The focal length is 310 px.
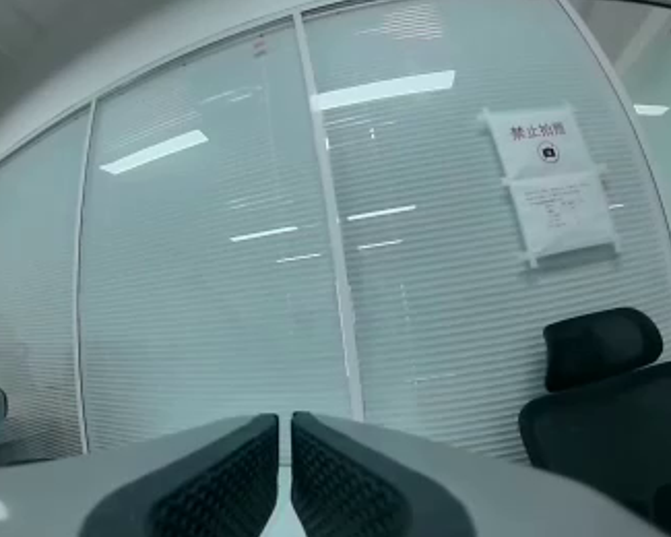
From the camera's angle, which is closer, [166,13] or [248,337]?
[248,337]

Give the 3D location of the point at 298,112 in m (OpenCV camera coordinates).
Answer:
(-0.122, -0.561, 1.044)

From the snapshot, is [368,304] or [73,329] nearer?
[368,304]

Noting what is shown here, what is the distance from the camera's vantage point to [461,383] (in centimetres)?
85.4

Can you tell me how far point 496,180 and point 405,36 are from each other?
2.178 ft

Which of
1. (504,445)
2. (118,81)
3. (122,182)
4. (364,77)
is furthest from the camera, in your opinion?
(118,81)

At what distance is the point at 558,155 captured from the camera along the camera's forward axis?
2.950 feet

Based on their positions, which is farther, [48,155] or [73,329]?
[48,155]

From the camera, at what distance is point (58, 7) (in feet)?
4.604

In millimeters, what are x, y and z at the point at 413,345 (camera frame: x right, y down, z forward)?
(226, 220, 887)

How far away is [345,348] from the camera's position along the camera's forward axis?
2.964 ft

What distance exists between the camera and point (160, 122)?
45.11 inches

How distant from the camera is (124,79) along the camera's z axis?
1213mm

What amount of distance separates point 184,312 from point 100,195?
2.423ft

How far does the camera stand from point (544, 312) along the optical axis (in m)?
0.854

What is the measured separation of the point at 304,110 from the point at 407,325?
0.804 m

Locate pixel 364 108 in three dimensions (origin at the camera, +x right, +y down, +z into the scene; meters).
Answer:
(0.111, -0.549, 1.014)

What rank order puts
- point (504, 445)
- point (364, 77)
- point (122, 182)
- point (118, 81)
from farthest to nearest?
1. point (118, 81)
2. point (122, 182)
3. point (364, 77)
4. point (504, 445)

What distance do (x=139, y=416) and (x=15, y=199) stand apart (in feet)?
5.181

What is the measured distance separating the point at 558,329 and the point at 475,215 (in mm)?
393

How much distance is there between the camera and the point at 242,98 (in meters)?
1.094

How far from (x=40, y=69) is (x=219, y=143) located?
2007 millimetres

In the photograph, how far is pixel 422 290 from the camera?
90.8cm
